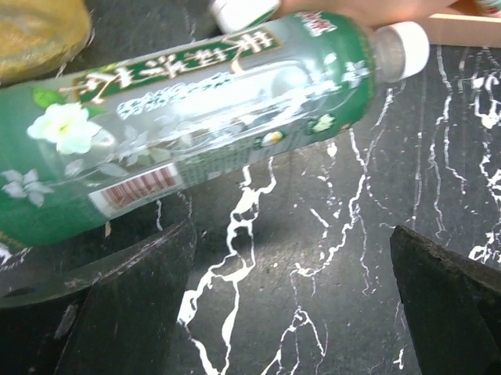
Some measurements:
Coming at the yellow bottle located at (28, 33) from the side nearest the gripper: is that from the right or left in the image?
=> Right
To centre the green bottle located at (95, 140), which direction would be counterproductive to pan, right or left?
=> Right
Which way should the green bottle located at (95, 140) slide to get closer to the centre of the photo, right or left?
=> Right
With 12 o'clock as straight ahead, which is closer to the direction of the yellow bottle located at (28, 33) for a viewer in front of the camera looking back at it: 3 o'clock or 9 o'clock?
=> 3 o'clock
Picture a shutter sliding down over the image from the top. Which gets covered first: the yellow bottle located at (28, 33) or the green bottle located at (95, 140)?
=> The yellow bottle
